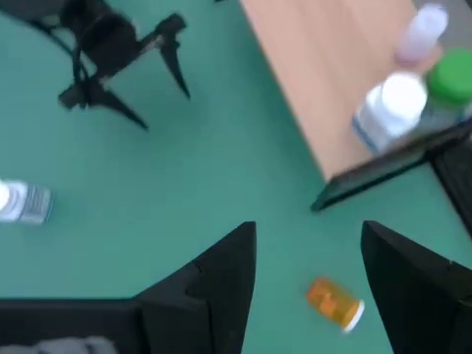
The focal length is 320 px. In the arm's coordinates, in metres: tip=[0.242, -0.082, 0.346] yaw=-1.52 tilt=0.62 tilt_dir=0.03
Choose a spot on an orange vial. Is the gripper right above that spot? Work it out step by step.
Orange vial: at (340, 308)
Where the gripper would land: (281, 257)
Error right in the picture: about 0.075 m
Error up in the picture: about -0.064 m
Picture right, in the arm's axes = (cos(yaw), sin(yaw)) = (cos(-1.52), sin(-1.52)) = (0.051, -0.999)
Picture up, in the arm's axes = (-sin(yaw), cos(yaw)) = (0.999, 0.051)
Move = error right * picture right + error up * picture up = 0.075 * (0.051, -0.999) + (-0.064) * (0.999, 0.051) = (-0.060, -0.078) m
Target = tip + move = (0.242, -0.082) + (-0.060, -0.078) = (0.182, -0.160) m
Length of the move = sqrt((-0.060)^2 + (-0.078)^2) = 0.098 m
Lined up (within 0.02 m)? 0.098 >= 0.02, so no
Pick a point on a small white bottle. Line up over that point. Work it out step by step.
Small white bottle: at (11, 201)
Where the gripper would land: (281, 257)
Error right in the picture: about -0.332 m
Error up in the picture: about 0.063 m
Picture right, in the arm's axes = (cos(yaw), sin(yaw)) = (cos(-1.52), sin(-1.52)) = (0.051, -0.999)
Picture up, in the arm's axes = (-sin(yaw), cos(yaw)) = (0.999, 0.051)
Move = error right * picture right + error up * picture up = -0.332 * (0.051, -0.999) + 0.063 * (0.999, 0.051) = (0.046, 0.335) m
Target = tip + move = (0.242, -0.082) + (0.046, 0.335) = (0.288, 0.253) m
Length of the move = sqrt(0.046^2 + 0.335^2) = 0.338 m
Lined up already (within 0.02 m)? 0.338 >= 0.02, so no
